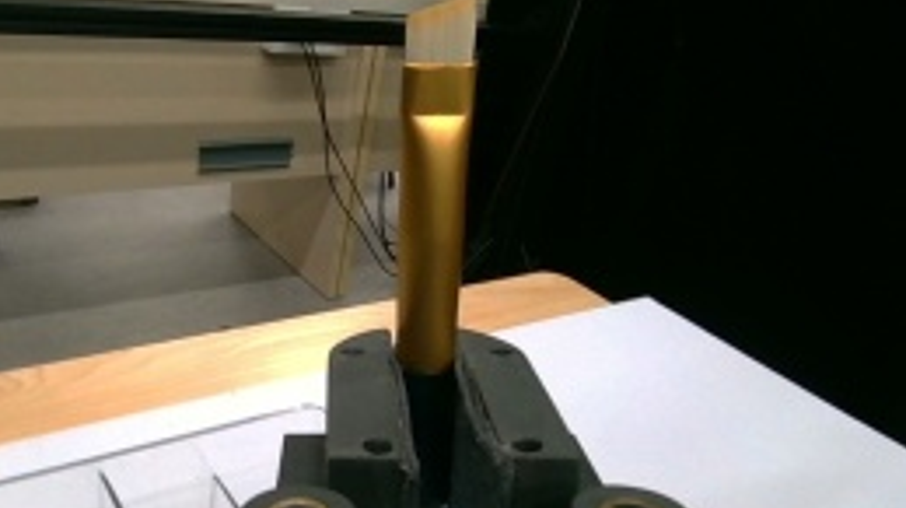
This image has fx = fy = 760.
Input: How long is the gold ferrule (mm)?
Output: Roughly 39 mm.
